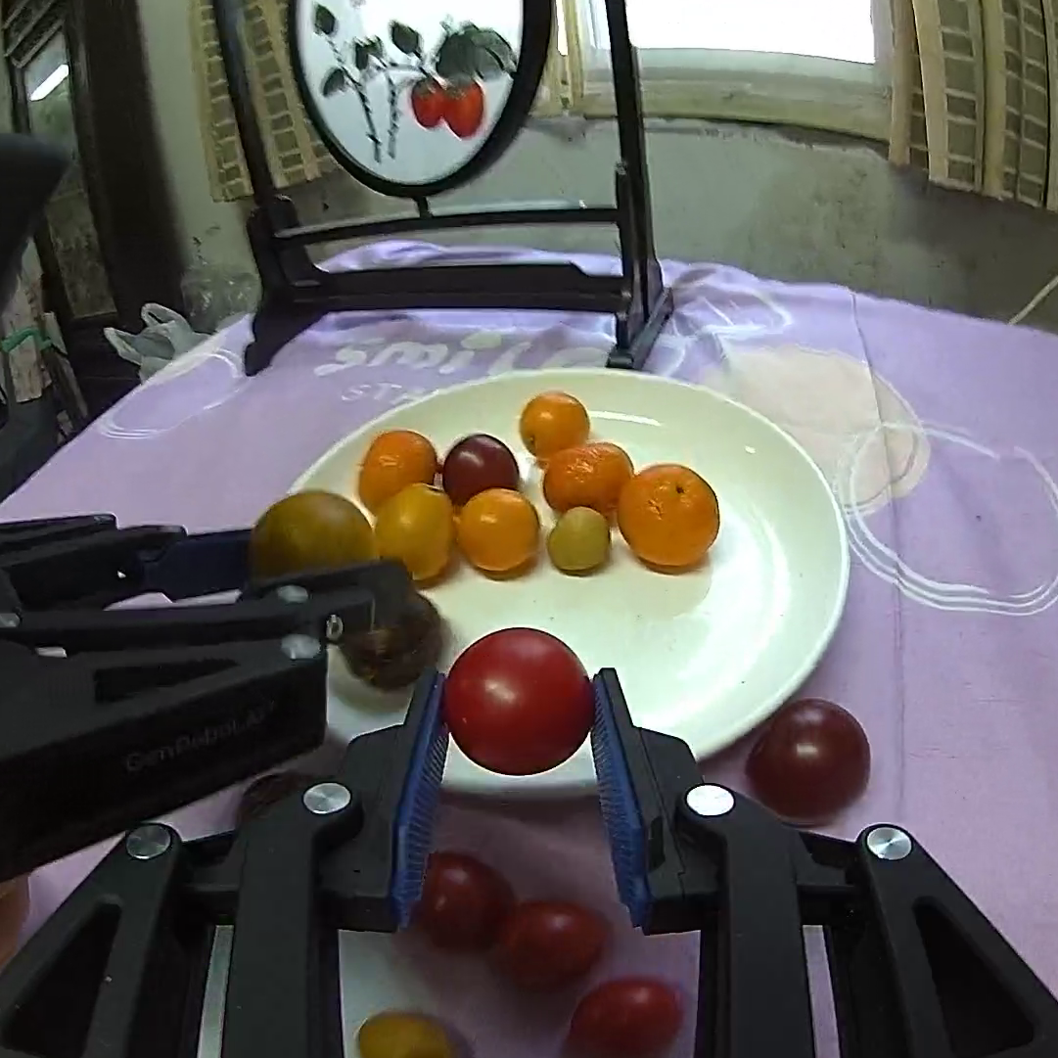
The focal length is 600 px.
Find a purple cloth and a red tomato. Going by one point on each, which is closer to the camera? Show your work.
Purple cloth: at (1007, 749), depth ≈ 16.2 cm
Red tomato: at (518, 700), depth ≈ 10.5 cm
Compare the depths: 10.5 < 16.2
Answer: red tomato
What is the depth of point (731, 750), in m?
0.198
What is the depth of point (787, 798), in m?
0.160
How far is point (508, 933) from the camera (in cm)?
14.2
